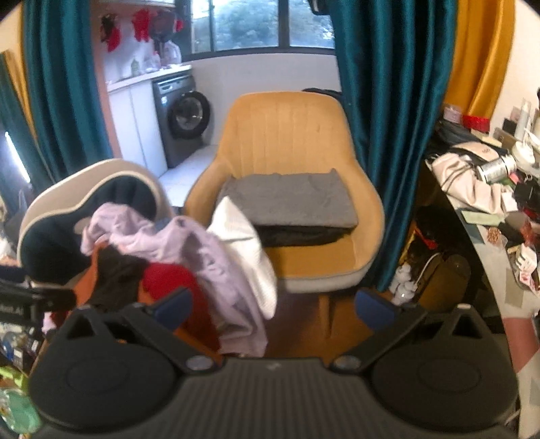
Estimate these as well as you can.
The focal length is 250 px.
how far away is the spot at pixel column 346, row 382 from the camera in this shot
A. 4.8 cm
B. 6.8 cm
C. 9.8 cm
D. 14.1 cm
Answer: A
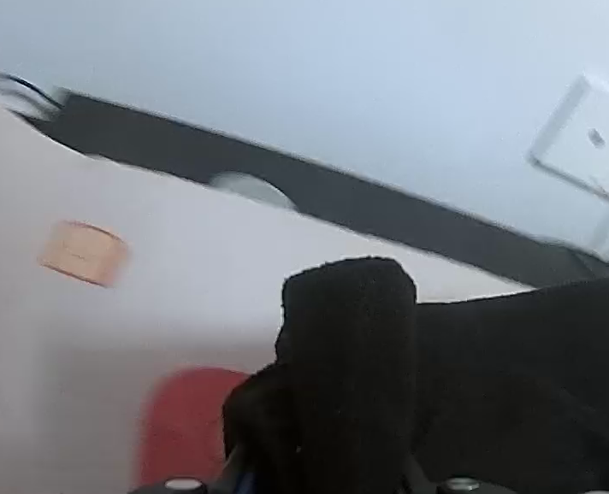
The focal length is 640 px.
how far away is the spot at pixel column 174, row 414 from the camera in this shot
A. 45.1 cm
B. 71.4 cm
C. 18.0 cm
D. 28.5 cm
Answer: D
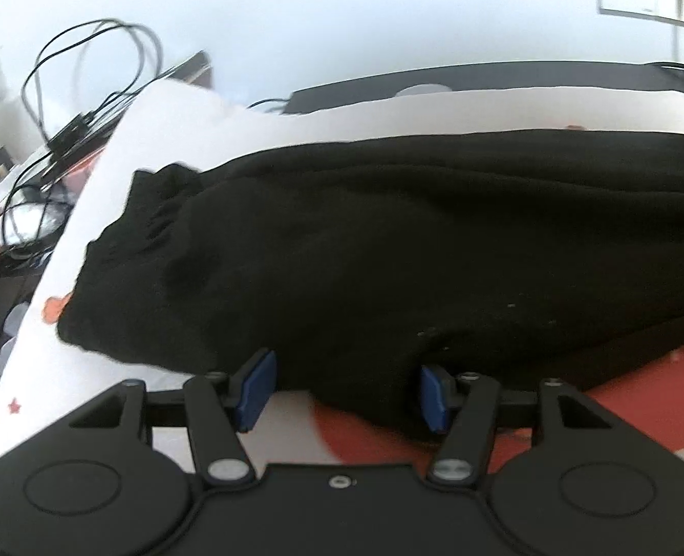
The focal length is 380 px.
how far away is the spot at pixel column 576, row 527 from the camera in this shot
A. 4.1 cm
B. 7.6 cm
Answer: A
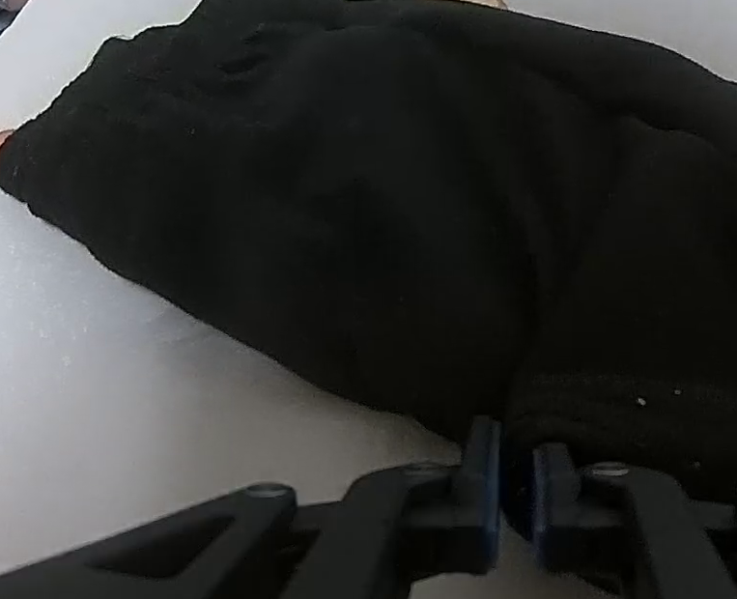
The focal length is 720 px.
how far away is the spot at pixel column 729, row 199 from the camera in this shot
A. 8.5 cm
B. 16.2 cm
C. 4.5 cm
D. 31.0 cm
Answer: B
